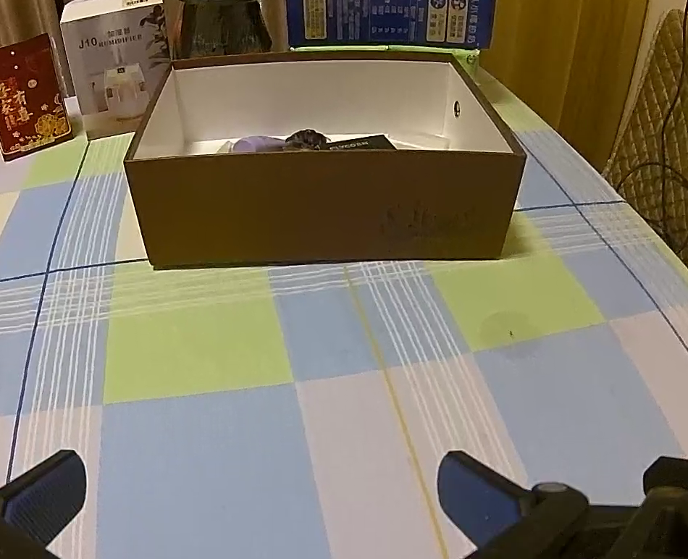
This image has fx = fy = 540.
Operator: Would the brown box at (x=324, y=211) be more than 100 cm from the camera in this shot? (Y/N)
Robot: N
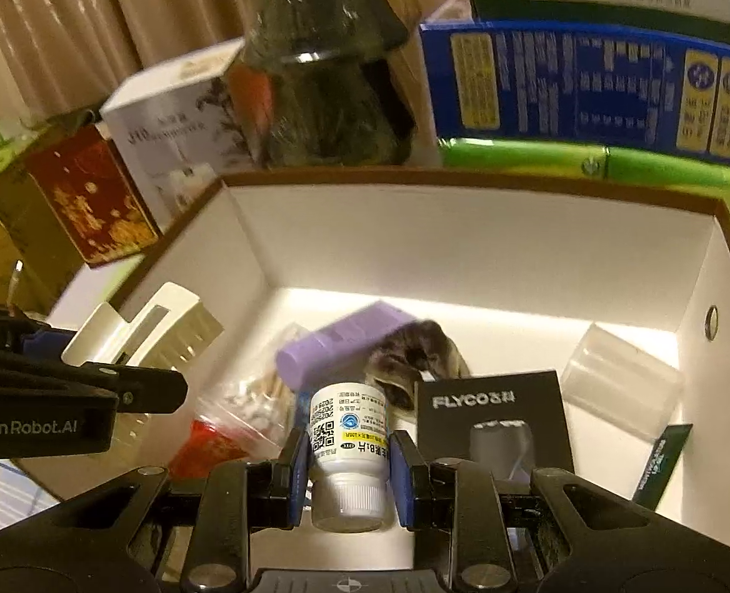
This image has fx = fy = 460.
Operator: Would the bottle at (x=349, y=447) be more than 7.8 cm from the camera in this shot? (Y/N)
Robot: Y
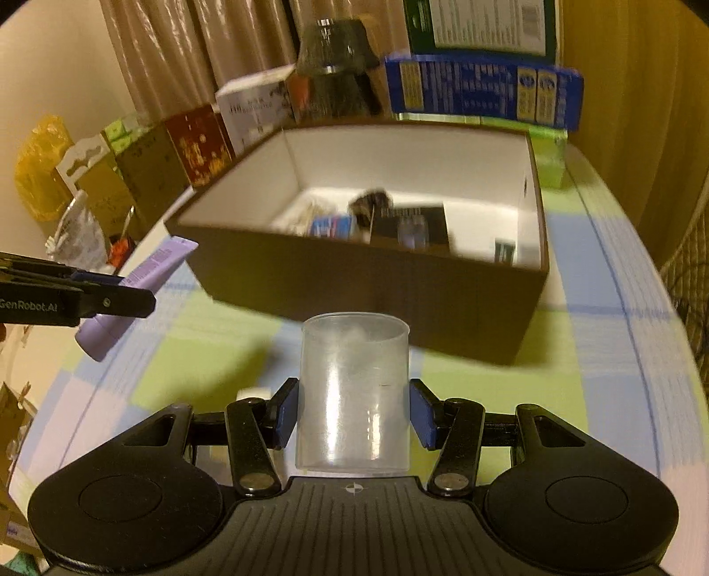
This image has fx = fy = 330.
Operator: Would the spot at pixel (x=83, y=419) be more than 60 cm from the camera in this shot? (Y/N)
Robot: N
